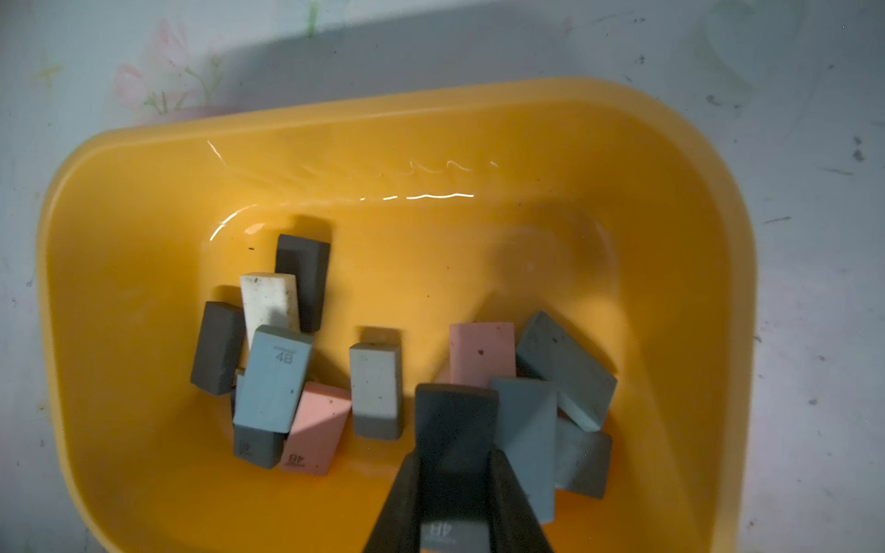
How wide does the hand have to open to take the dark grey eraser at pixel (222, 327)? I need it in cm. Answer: Approximately 2.5cm.
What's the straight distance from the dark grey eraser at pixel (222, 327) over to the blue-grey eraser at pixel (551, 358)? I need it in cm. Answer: Roughly 16.8cm.
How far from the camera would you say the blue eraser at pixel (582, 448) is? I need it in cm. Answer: Depth: 12.8cm.
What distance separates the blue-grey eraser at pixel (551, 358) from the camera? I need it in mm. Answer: Somewhere near 128mm.
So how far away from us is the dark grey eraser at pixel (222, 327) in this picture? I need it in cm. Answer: About 16.6cm.
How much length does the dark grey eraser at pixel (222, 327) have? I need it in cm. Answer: Around 4.7cm, longest side.
